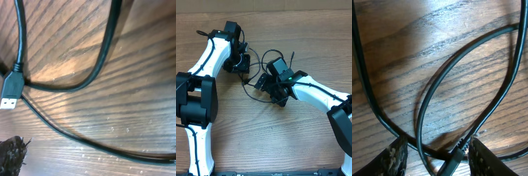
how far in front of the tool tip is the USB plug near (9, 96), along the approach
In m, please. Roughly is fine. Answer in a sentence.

Along where the gripper points, the separation between its tips and the USB plug near (9, 96) is 0.05m.

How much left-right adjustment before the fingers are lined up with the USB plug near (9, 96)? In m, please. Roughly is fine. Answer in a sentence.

Lining my fingers up with the USB plug near (9, 96) takes a sideways move of 0.09m left.

